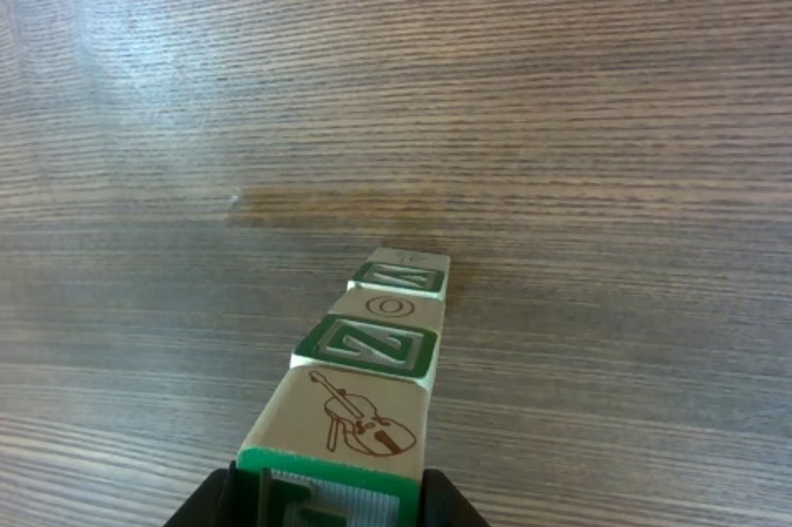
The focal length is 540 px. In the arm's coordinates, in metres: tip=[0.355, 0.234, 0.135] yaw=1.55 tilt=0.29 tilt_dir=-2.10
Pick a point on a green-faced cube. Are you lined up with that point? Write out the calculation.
Green-faced cube: pixel (331, 448)
Where the gripper would land: (328, 495)
Gap right in the picture ≈ 0.002 m
Gap up in the picture ≈ 0.011 m
Picture right, in the arm's axes = (cos(yaw), sin(yaw)) = (cos(1.55), sin(1.55)) = (0.021, 1.000)
Picture up, in the arm's axes = (-sin(yaw), cos(yaw)) = (-1.000, 0.021)
Move = gap right · picture right + gap up · picture up = 0.002 · (0.021, 1.000) + 0.011 · (-1.000, 0.021) = (-0.011, 0.002) m
New position = tip + move = (0.355, 0.234) + (-0.011, 0.002) = (0.344, 0.236) m
Distance to move = √((-0.011)² + 0.002²) = 0.011 m
Lined up (within 0.02 m)? 0.011 < 0.02, so yes
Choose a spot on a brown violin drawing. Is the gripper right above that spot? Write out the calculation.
Brown violin drawing: pixel (376, 434)
Where the gripper would land: (328, 495)
Gap right in the picture ≈ 0.008 m
Gap up in the picture ≈ 0.011 m
Picture right, in the arm's axes = (cos(yaw), sin(yaw)) = (cos(1.55), sin(1.55)) = (0.021, 1.000)
Picture up, in the arm's axes = (-sin(yaw), cos(yaw)) = (-1.000, 0.021)
Move = gap right · picture right + gap up · picture up = 0.008 · (0.021, 1.000) + 0.011 · (-1.000, 0.021) = (-0.011, 0.008) m
New position = tip + move = (0.355, 0.234) + (-0.011, 0.008) = (0.344, 0.242) m
Distance to move = √((-0.011)² + 0.008²) = 0.014 m
Lined up (within 0.02 m)? 0.014 < 0.02, so yes
